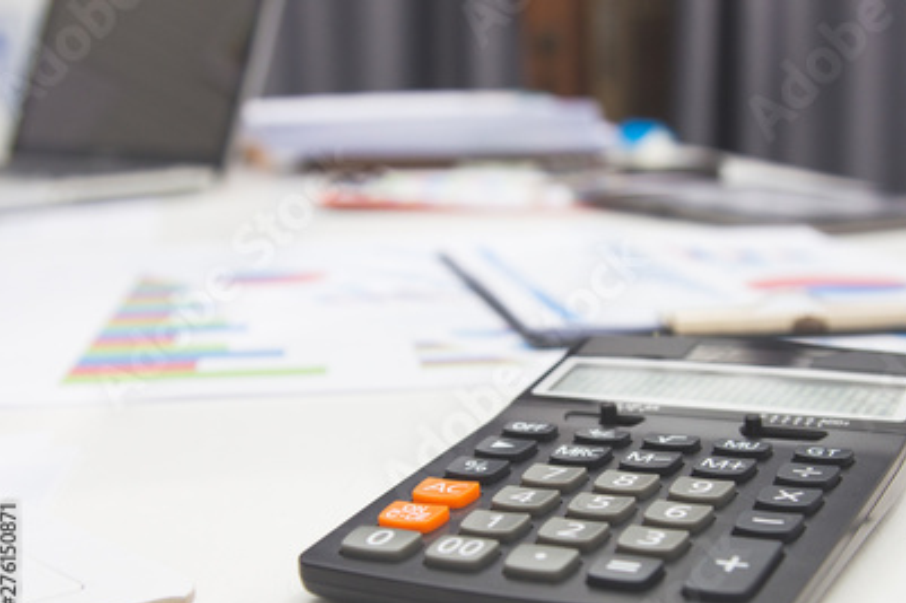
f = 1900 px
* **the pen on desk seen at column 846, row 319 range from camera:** 746 millimetres
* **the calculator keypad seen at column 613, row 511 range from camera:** 510 millimetres
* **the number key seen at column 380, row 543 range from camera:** 502 millimetres
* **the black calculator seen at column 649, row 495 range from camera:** 525 millimetres
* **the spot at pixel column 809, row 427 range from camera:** 566 millimetres
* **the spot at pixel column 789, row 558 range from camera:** 489 millimetres
